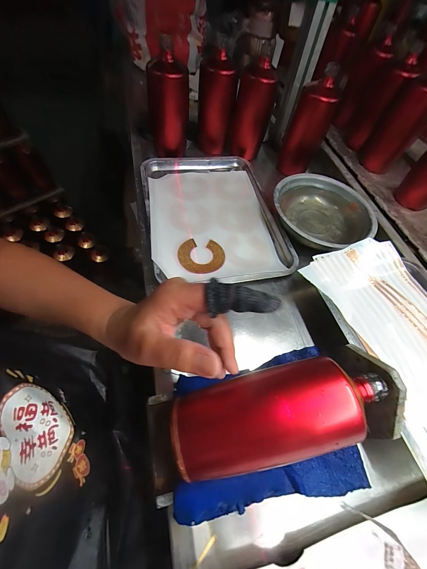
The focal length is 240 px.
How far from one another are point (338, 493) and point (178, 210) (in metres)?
0.493

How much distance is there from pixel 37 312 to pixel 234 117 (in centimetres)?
58.9

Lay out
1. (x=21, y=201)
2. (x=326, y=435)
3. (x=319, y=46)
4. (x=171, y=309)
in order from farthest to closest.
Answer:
1. (x=21, y=201)
2. (x=319, y=46)
3. (x=326, y=435)
4. (x=171, y=309)

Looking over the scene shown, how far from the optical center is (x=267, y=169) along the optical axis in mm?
668

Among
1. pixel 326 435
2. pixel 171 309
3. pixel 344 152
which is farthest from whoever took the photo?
pixel 344 152

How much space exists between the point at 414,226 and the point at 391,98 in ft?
0.978

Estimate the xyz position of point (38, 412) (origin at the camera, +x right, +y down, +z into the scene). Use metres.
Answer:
(-0.164, 0.121, 0.228)

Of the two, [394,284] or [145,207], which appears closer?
[394,284]

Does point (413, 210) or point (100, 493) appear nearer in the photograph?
point (100, 493)

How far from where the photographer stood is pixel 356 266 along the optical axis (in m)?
0.385

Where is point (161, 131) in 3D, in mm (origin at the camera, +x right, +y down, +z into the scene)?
(-142, -416, 658)

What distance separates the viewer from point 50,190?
3.512ft

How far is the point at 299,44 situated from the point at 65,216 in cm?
103.8

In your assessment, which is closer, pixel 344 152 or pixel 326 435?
pixel 326 435

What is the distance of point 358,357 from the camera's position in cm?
27.0

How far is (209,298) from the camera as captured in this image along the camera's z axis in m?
0.180

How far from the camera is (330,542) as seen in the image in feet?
0.804

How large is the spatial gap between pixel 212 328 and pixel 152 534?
0.298 metres

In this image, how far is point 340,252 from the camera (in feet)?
1.310

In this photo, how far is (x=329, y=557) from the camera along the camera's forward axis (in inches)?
9.47

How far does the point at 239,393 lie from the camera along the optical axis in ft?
0.771

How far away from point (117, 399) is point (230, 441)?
23.4 centimetres

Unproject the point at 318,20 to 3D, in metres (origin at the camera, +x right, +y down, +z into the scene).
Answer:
(0.205, -0.515, 0.472)
